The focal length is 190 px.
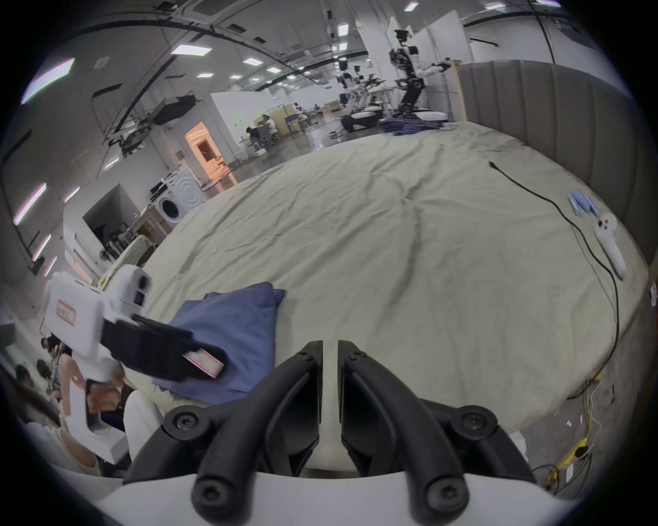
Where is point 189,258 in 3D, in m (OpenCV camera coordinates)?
(-0.445, -0.017, 0.517)

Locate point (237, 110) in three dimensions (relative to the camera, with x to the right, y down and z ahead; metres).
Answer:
(-3.220, -5.389, 4.949)

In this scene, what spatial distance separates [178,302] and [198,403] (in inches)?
10.90

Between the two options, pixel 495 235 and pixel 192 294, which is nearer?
pixel 495 235

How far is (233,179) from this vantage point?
433.3cm

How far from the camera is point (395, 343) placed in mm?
183

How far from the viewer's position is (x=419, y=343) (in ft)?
0.570

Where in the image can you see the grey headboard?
[569,123]

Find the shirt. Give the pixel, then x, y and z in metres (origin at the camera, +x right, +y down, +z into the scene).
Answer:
[235,327], at (-0.124, 0.085, 0.231)

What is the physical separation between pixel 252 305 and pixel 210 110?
7.941 metres

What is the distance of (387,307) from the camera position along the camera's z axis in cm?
21.5

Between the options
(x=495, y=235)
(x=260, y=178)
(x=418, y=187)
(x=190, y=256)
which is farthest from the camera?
(x=260, y=178)

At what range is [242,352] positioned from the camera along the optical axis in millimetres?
213

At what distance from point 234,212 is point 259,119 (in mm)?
7236

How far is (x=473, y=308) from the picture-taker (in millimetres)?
173

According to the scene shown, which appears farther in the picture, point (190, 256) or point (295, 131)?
point (295, 131)

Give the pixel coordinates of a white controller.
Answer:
[610,248]

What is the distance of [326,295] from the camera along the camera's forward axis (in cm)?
25.7

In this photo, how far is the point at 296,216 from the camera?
1.441ft

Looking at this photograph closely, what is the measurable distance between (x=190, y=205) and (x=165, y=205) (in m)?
0.451
